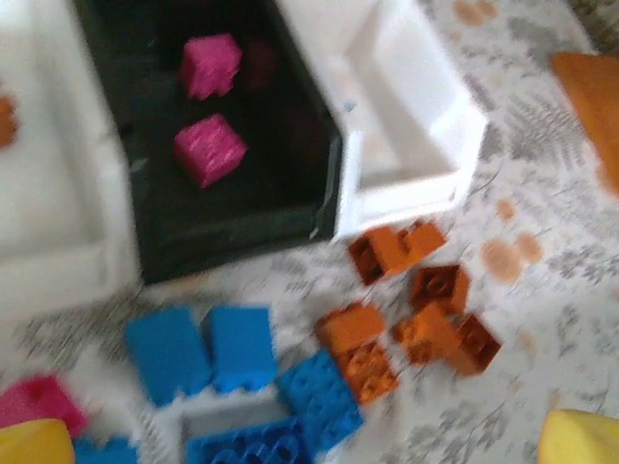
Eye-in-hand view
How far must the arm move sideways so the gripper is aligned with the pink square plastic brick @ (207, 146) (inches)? left 2.3 in
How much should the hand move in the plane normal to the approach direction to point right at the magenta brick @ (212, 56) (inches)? left 2.3 in, up 2.5 in
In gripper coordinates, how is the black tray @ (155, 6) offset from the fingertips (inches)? left 3.5 in, up 3.6 in, forward 10.3 in
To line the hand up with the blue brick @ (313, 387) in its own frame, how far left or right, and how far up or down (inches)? right 0.3 in, down 4.0 in
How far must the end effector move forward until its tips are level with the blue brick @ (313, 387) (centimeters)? 13.6 cm
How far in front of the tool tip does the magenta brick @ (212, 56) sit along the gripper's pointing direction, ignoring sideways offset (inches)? 10.5 in
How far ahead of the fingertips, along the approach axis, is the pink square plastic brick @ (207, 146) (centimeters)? 22.5 cm
